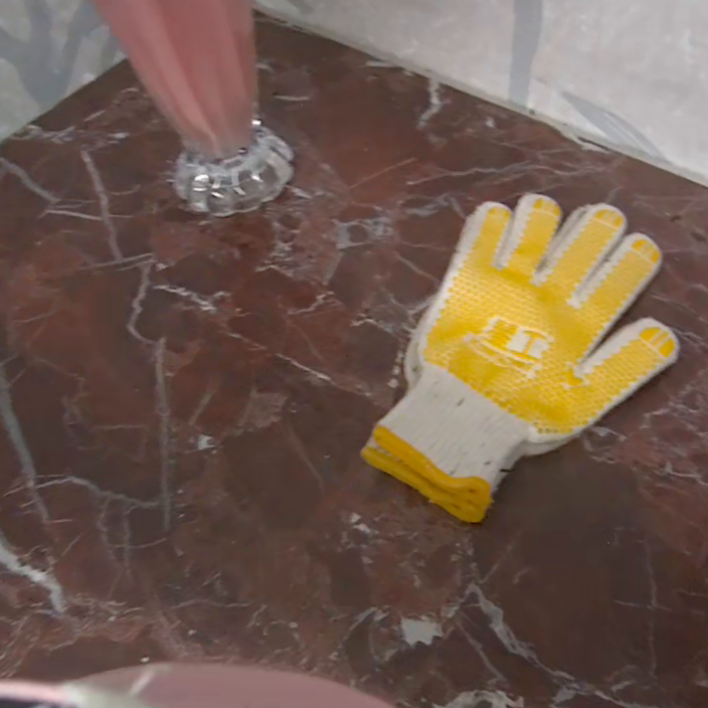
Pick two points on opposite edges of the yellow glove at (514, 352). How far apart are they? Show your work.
Real size ≈ 13.2 cm
Opposite edges: (426, 310), (618, 402)
Size in pixels = √((618 − 426)² + (402 − 310)²) = 213 px
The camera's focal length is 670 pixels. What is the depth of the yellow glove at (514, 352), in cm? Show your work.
Distance = focal length × real size / size in pixels = 670 × 13.2 / 213 = 41.5 cm
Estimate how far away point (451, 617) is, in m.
0.344
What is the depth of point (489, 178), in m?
0.510
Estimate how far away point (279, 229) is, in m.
0.501
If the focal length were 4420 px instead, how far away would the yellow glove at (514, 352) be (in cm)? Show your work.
Distance = focal length × real size / size in pixels = 4420 × 13.2 / 213 = 273.9 cm
